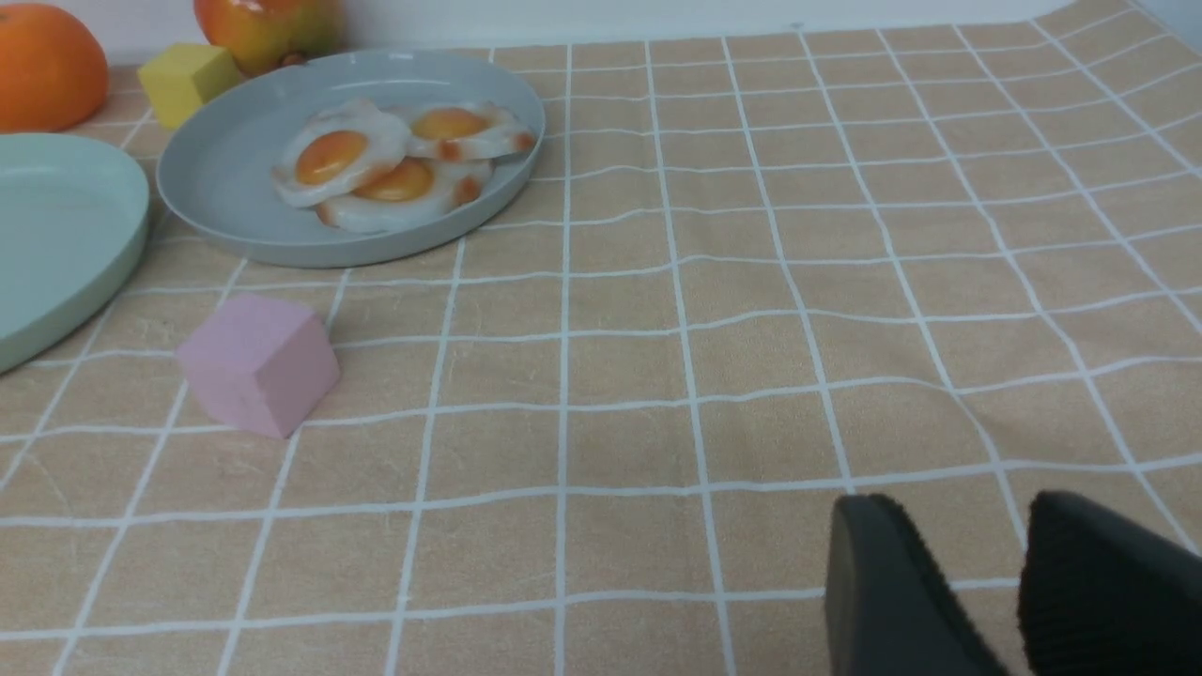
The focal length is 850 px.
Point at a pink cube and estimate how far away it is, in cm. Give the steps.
Pixel: (256, 355)
Opposite edges: (210, 414), (315, 312)
Size in pixels = sqrt((315 - 210)**2 + (414 - 312)**2) = 146 px
Real size ~ 5.4 cm
Depth = focal length * real size / size in pixels = 850 * 5.4 / 146 = 31.4 cm
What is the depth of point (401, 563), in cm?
26.6
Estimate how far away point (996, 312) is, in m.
0.336
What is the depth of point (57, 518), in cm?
28.3
